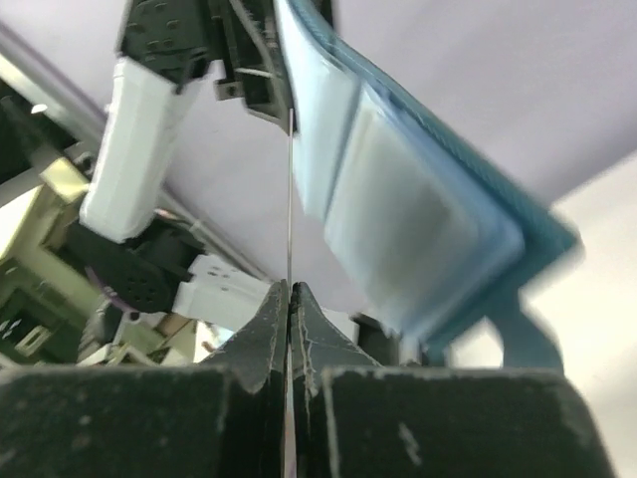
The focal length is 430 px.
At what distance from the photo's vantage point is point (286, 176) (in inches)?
29.03

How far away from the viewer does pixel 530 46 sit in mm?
572

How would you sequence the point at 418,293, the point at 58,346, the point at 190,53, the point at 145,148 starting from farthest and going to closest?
the point at 58,346 > the point at 145,148 > the point at 190,53 > the point at 418,293

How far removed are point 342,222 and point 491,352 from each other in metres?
0.420

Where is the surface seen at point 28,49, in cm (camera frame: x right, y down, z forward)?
(-49.8, -32.6, 70.6)

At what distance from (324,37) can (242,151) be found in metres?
0.597

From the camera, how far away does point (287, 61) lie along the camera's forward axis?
0.184 m

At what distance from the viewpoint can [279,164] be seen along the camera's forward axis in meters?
0.727

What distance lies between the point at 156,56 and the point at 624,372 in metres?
0.477

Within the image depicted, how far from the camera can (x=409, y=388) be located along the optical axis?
34mm

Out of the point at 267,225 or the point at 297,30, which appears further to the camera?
the point at 267,225

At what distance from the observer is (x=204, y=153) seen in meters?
0.744

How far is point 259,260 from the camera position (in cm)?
84.8

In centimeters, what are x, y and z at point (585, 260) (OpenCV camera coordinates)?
(31.1, 2.5, 51.7)

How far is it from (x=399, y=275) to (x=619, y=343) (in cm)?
36.7

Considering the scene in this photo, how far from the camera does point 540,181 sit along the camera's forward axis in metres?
0.664

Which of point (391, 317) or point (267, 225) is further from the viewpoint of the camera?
point (267, 225)
